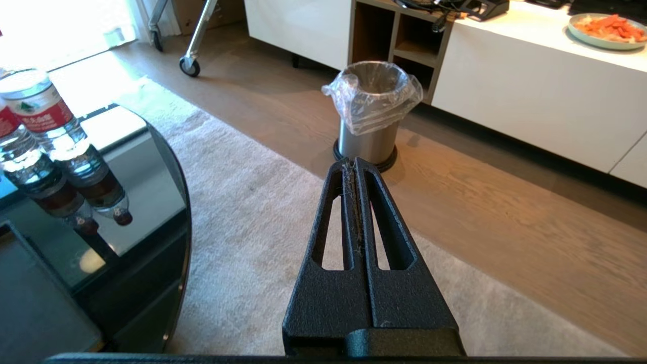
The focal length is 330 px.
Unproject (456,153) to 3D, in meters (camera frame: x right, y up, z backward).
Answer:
(0.495, 0.135, -1.224)

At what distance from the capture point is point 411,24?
46.22 inches

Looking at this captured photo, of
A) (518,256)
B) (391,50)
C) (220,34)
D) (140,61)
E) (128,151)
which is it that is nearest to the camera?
(128,151)

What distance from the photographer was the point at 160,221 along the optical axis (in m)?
0.42

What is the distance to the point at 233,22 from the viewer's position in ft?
6.77

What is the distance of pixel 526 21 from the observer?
38.99 inches

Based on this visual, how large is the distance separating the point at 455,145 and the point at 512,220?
14.27 inches

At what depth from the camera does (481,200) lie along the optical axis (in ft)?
3.51

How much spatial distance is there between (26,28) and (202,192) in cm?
141.4

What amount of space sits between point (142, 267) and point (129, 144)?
0.25 m

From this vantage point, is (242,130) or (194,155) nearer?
(194,155)

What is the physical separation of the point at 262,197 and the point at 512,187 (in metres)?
0.84

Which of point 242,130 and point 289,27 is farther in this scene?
point 289,27

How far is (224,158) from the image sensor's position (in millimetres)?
1193

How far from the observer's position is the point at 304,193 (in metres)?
1.08

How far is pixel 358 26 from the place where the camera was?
1267 mm

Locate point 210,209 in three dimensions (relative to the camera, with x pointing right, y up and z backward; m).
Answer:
(-0.354, -0.061, -1.037)
